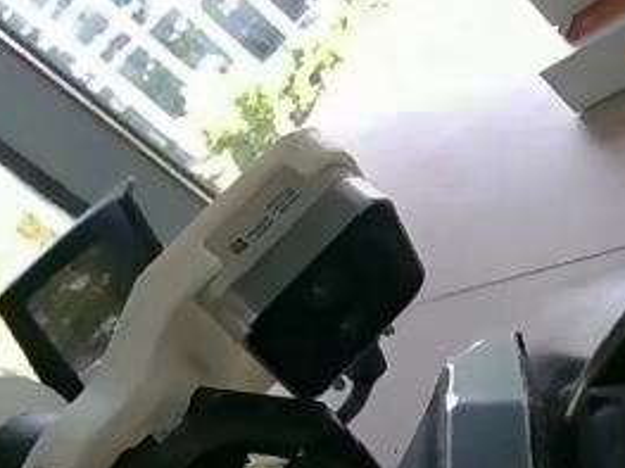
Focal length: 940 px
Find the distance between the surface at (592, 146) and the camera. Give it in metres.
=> About 0.370 m from the camera.
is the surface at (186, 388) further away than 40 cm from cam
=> No
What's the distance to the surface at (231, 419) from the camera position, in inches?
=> I'd estimate 6.6 in.
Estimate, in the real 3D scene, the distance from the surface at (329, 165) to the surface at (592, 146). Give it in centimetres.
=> 21.7 cm or so.
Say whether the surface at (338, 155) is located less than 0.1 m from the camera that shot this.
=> No
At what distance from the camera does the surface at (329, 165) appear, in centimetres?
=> 18.4 cm, roughly.
